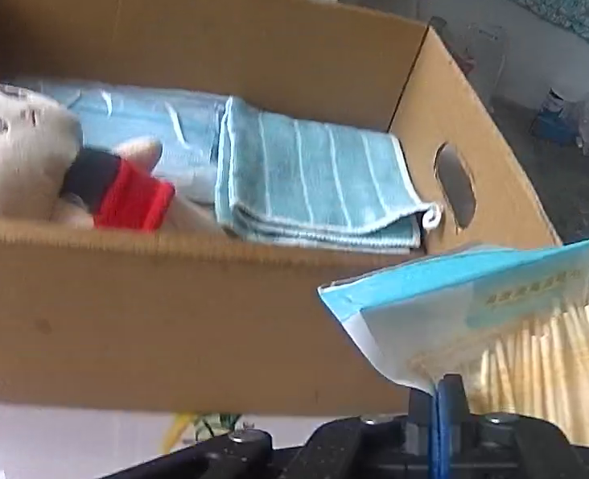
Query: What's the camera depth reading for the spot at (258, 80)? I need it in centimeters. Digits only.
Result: 47.5
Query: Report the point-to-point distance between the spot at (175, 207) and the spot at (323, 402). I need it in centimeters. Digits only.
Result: 13.3
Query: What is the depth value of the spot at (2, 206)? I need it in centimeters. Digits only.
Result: 25.2
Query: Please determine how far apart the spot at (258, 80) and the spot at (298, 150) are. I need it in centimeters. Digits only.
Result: 6.9
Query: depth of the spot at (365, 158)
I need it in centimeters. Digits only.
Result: 47.6
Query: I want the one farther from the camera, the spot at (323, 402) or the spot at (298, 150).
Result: spot at (298, 150)
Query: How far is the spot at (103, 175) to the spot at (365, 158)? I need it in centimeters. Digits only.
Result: 24.2
